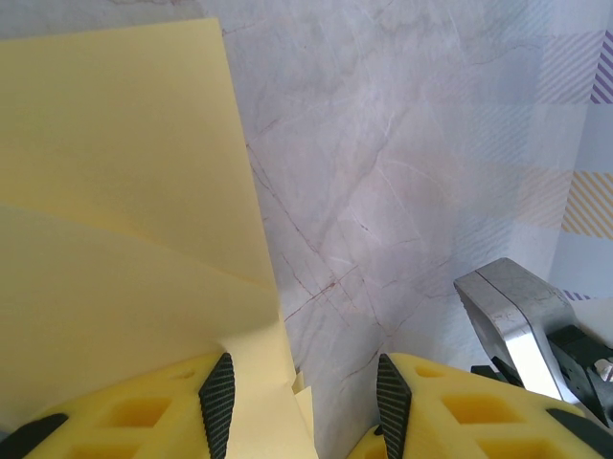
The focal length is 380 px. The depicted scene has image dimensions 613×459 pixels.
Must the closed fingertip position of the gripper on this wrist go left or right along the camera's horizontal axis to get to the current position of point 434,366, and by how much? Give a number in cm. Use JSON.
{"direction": "right", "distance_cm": 2.7}

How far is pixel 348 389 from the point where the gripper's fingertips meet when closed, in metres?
0.066

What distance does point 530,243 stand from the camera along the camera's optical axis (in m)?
0.363

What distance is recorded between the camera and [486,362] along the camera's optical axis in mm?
317

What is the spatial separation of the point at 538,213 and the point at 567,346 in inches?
11.64

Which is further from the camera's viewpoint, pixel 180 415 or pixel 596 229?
pixel 596 229

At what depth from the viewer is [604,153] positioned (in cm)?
46.4

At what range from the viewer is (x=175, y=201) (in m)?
0.076

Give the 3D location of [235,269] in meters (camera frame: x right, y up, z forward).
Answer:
(-0.016, -0.009, 0.092)

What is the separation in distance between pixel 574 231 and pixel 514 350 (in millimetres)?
479

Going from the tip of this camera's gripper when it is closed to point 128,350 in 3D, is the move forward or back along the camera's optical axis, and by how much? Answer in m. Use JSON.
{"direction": "back", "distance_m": 0.017}

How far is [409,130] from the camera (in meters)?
0.140

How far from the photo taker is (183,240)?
8.0cm

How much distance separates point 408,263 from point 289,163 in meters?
0.090

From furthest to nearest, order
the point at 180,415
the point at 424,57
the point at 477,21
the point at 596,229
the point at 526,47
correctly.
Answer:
the point at 596,229 > the point at 526,47 > the point at 477,21 > the point at 424,57 > the point at 180,415

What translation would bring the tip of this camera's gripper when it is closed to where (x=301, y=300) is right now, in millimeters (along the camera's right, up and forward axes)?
(-1, 14, 22)

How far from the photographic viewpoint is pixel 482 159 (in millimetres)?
208

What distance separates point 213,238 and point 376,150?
68mm

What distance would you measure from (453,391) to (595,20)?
453 mm

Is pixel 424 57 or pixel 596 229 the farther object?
pixel 596 229

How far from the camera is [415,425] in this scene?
0.212ft

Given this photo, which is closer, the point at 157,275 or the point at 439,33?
the point at 157,275

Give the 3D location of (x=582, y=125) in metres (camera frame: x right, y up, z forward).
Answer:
(0.342, 0.128, 0.451)

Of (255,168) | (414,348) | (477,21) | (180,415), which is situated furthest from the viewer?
(414,348)

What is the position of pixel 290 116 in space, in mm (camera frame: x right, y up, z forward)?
(-3, 29, 95)

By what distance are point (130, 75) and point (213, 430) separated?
70 millimetres

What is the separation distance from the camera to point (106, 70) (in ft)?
0.203
